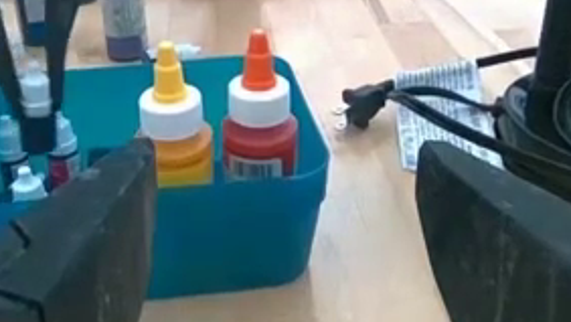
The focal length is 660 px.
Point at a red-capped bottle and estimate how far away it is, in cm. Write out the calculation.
Pixel: (260, 126)
Edge pixels: (260, 31), (260, 179)
Size in the image = 179 - 31 = 148 px
True size: about 6.3 cm
Depth = focal length * true size / size in the image = 660 * 6.3 / 148 = 28.1 cm
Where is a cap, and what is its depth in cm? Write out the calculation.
Pixel: (171, 106)
Edge pixels: (172, 43), (172, 140)
Size in the image = 140 - 43 = 97 px
True size: about 4.0 cm
Depth = focal length * true size / size in the image = 660 * 4.0 / 97 = 27.2 cm
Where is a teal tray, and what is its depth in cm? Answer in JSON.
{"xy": [233, 227], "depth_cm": 27.9}
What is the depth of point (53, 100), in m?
0.323
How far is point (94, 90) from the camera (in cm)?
37.5
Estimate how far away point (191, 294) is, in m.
0.307
